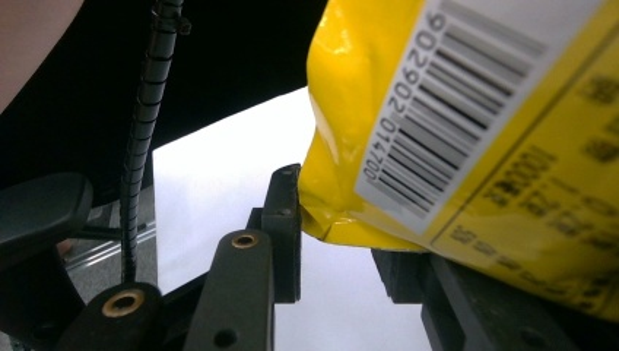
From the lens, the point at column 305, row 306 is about 0.220 meters away.
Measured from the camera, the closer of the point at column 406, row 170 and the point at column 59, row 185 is the point at column 406, row 170.
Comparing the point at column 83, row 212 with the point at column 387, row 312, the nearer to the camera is the point at column 387, row 312.
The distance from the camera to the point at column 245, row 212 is 0.296 meters.
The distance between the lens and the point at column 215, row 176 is 0.343 meters.
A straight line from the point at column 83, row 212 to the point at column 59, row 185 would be 0.040 meters long.
